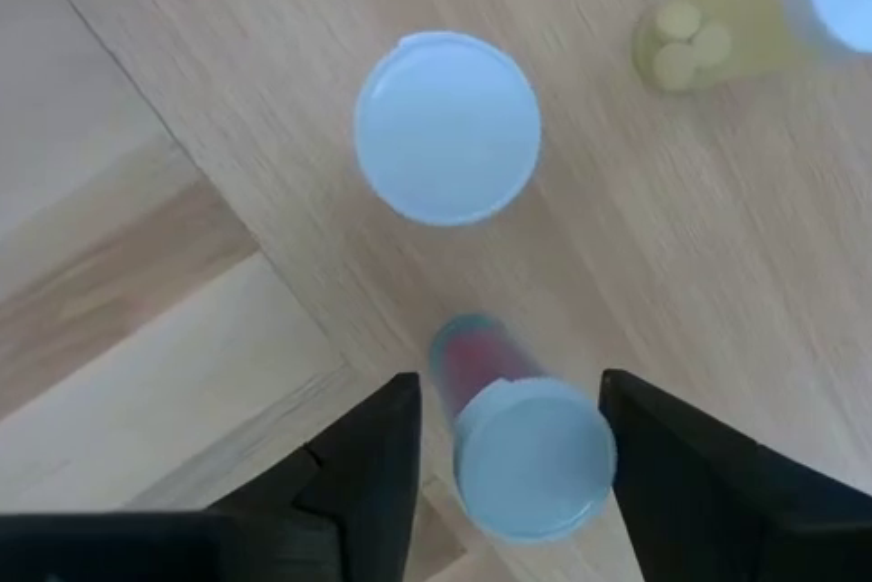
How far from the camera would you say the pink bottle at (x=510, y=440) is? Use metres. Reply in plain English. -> The pink bottle at (x=510, y=440) sits about 0.085 m away.
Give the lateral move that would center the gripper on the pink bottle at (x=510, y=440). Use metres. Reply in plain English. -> Looks like 0.002 m to the left.
